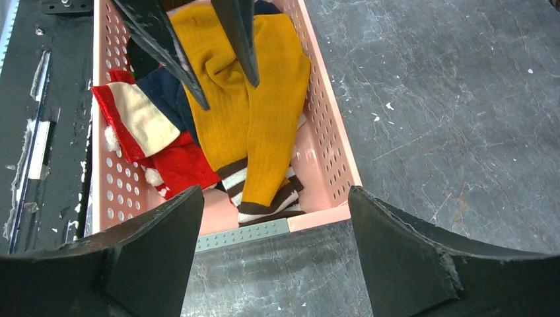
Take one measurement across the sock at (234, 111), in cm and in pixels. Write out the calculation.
True span ≈ 11.2 cm
Edges: (194, 120), (304, 97)
Span in the image = √((304 − 194)² + (120 − 97)²) = 112 px
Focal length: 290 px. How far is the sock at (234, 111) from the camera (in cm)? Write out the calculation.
Distance = focal length × true span ÷ span in the image = 290 × 11.2 ÷ 112 = 29.0 cm
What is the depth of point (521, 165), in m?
0.330
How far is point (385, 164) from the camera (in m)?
0.325
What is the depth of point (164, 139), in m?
0.279
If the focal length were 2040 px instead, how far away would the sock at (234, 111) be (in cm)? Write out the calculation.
Distance = focal length × true span ÷ span in the image = 2040 × 11.2 ÷ 112 = 204.0 cm
